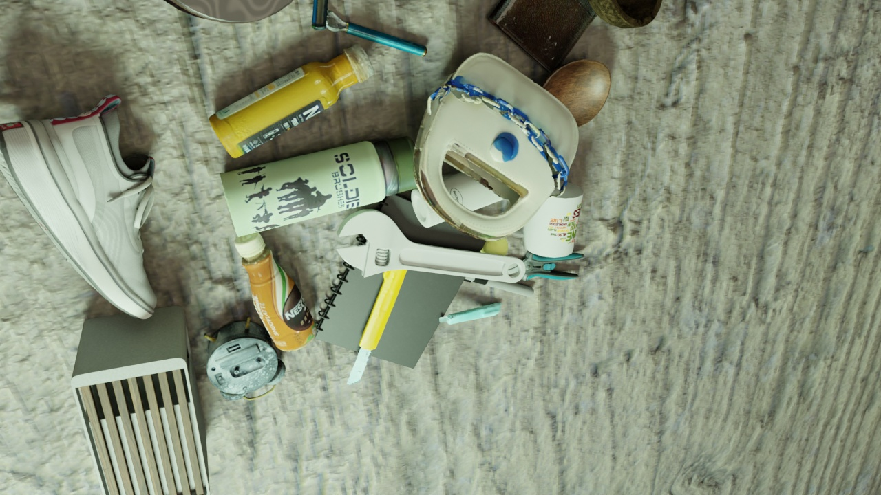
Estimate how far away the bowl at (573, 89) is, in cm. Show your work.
Edges: (557, 69), (598, 113)
True span across the view: about 8.0 cm
Apparent span = sqrt((598 - 557)^2 + (113 - 69)^2) = 60 px
Focal length: about 630 px
Distance = focal length * true span / apparent span = 630 * 8.0 / 60 = 84.0 cm
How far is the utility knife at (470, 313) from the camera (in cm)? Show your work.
Edges: (439, 322), (501, 308)
True span across the view: about 9.4 cm
Apparent span = sqrt((501 - 439)^2 + (322 - 308)^2) = 64 px
Distance = focal length * true span / apparent span = 630 * 9.4 / 64 = 92.5 cm
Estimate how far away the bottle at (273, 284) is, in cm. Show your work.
Edges: (243, 236), (301, 348)
True span across the view: about 16.0 cm
Apparent span = sqrt((301 - 243)^2 + (348 - 236)^2) = 126 px
Distance = focal length * true span / apparent span = 630 * 16.0 / 126 = 80.0 cm
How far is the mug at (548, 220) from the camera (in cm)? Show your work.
Edges: (569, 183), (569, 255)
True span across the view: about 10.1 cm
Apparent span = 255 - 183 = 72 px
Distance = focal length * true span / apparent span = 630 * 10.1 / 72 = 88.4 cm
